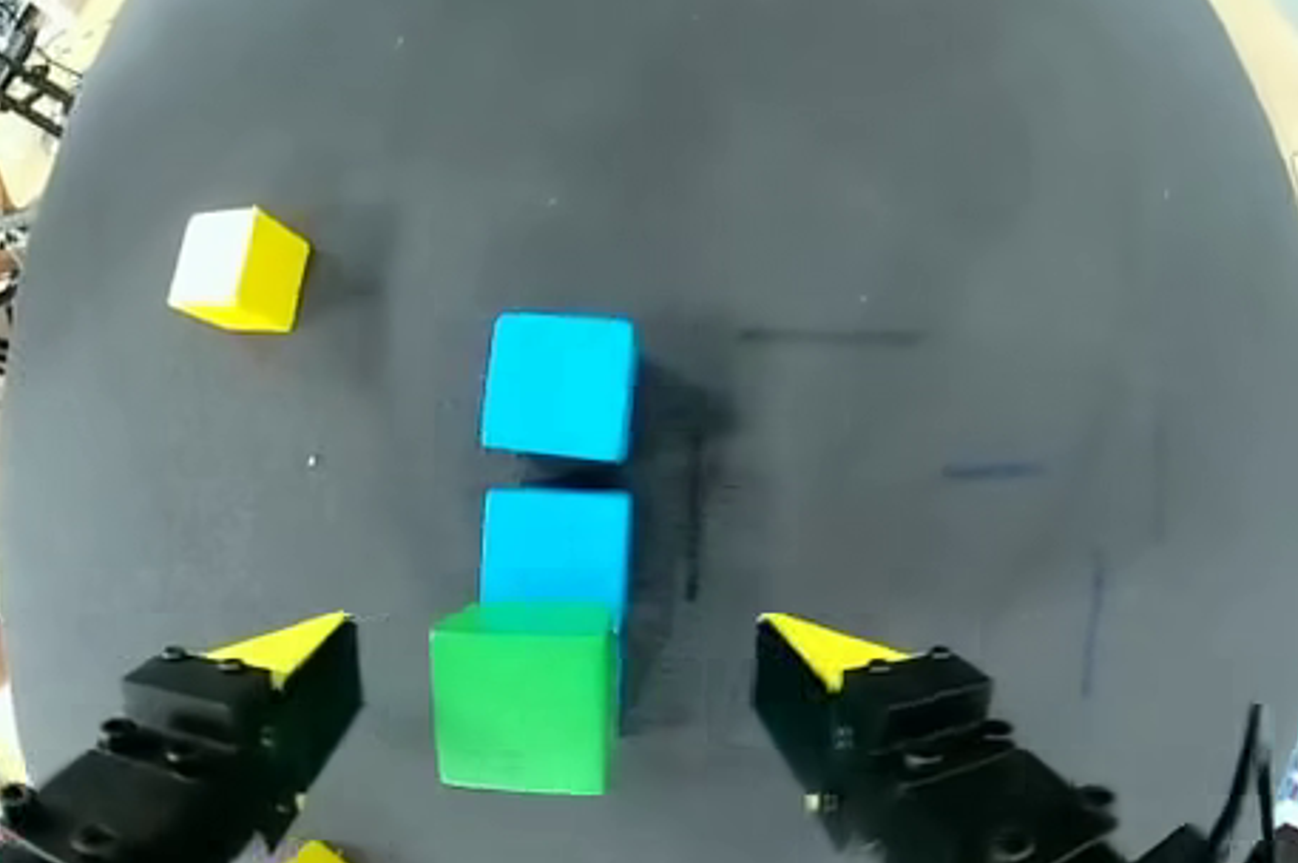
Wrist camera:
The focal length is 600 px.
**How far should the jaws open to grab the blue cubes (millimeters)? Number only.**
31

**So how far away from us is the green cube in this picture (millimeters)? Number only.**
91

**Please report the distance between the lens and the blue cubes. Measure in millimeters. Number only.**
128

